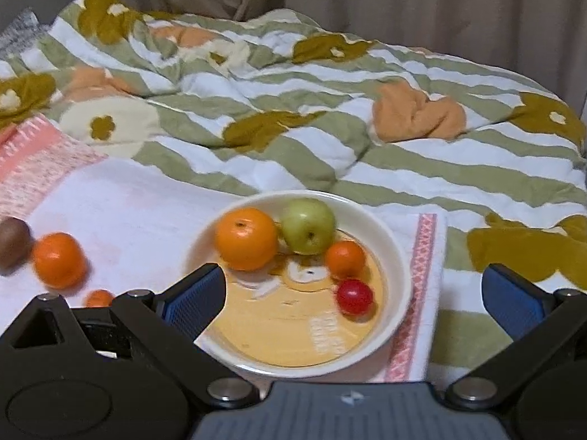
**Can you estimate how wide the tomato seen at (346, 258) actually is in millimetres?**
36 millimetres

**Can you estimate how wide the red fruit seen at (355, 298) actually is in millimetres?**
32 millimetres

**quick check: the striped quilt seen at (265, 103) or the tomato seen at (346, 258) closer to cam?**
the tomato

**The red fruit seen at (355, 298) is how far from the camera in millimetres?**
334 millimetres

